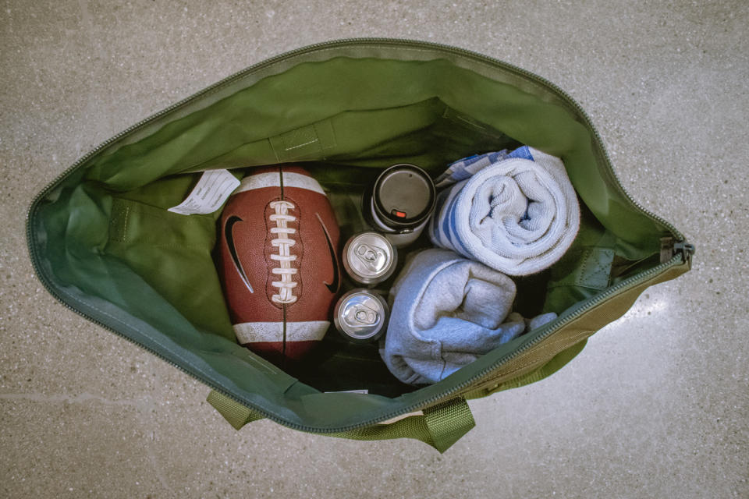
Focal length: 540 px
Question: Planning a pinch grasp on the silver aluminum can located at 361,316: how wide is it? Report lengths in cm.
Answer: Approximately 7.1 cm

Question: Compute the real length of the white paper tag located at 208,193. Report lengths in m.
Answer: Approximately 0.081 m

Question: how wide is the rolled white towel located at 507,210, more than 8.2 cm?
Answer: Yes

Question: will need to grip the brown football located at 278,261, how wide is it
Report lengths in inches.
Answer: Approximately 6.0 in

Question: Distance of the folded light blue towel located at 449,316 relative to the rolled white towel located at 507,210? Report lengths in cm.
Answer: Approximately 14.4 cm

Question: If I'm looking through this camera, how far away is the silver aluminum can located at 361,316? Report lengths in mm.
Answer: Approximately 713 mm

